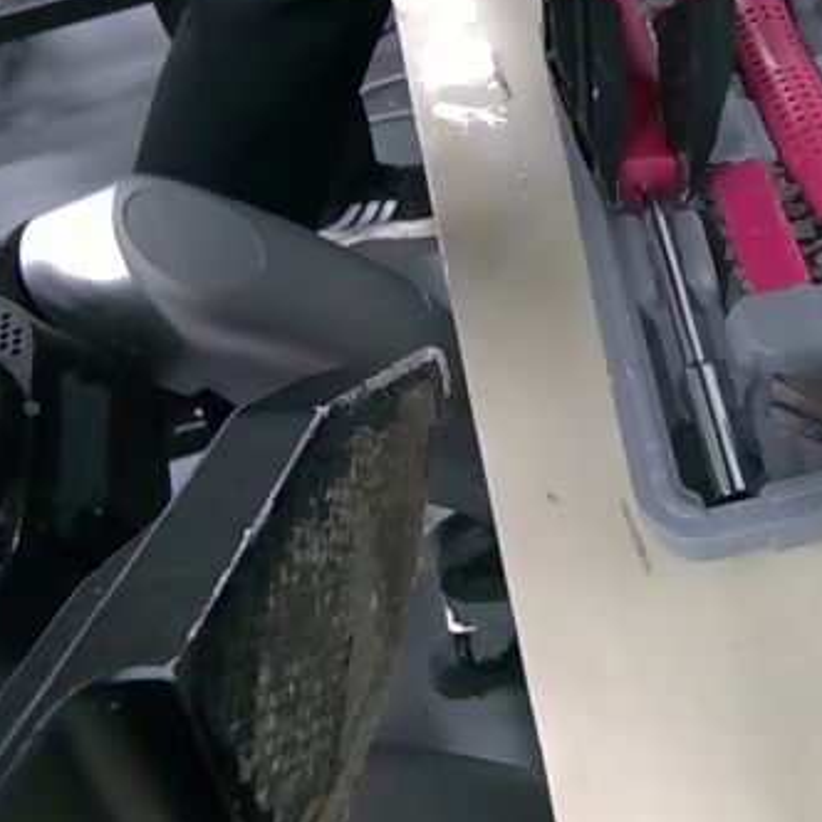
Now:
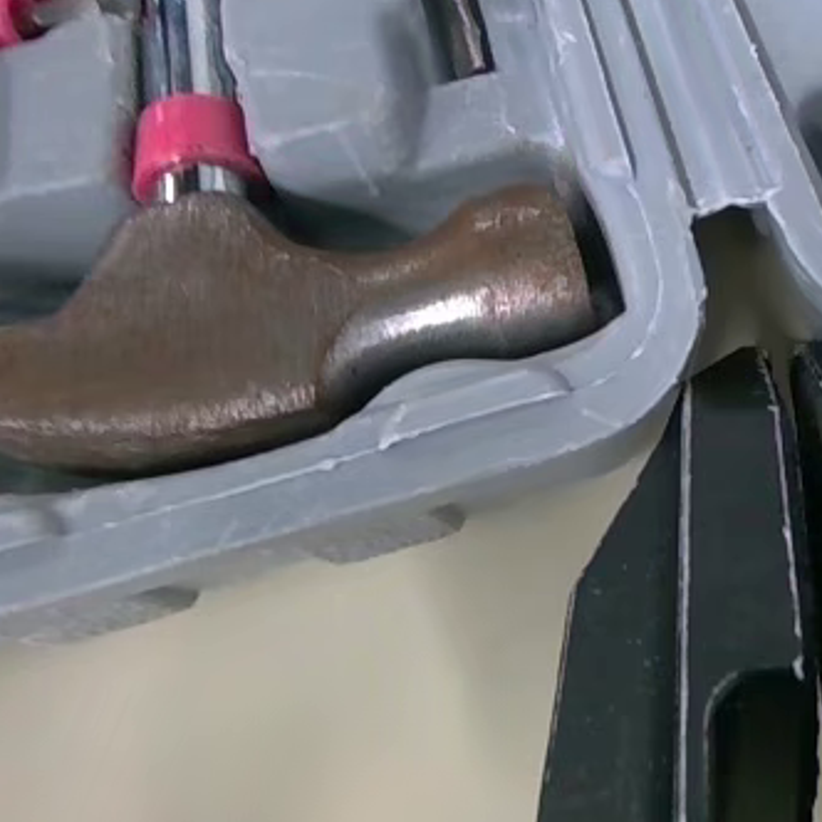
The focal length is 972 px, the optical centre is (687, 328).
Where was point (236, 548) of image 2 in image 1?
out of view
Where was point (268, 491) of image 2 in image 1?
out of view
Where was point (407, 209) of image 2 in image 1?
out of view
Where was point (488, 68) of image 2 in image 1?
out of view
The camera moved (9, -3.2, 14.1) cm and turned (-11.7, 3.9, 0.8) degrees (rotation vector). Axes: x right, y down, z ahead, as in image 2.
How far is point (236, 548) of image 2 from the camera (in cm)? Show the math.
Match in image 1: out of view, so can't triangulate
Depth ≈ 8.0 cm
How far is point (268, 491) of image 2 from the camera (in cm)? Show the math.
Match in image 1: out of view, so can't triangulate
Depth ≈ 8.1 cm
